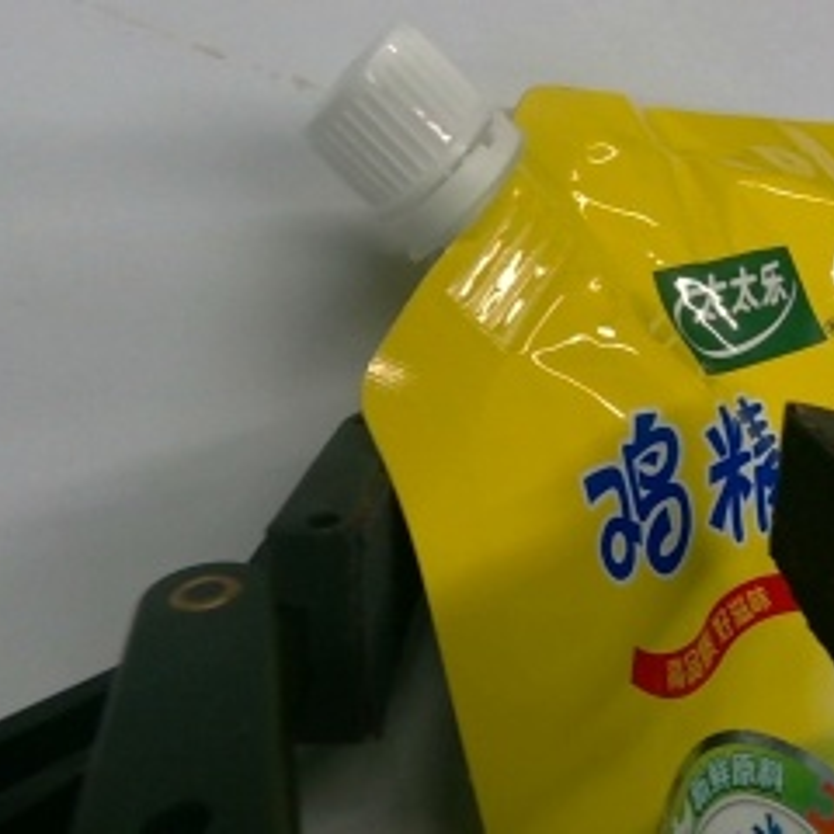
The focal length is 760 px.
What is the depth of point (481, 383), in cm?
8.2
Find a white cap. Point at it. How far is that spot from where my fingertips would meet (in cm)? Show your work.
Where the fingertips would meet: at (593, 467), depth ~ 11.4 cm
White cap: at (411, 137), depth ~ 9.7 cm
Ahead = object depth - fingertip depth = 9.7 - 11.4 = -1.7 cm
Right of the fingertips ~ -2.5 cm
Down from the fingertips ~ -4.4 cm
Straight-line distance = sqrt(ahead**2 + right**2 + down**2) = sqrt((-1.7)**2 + (-2.5)**2 + (-4.4)**2) = 5.3 cm
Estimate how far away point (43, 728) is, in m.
0.060
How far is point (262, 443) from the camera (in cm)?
10.2
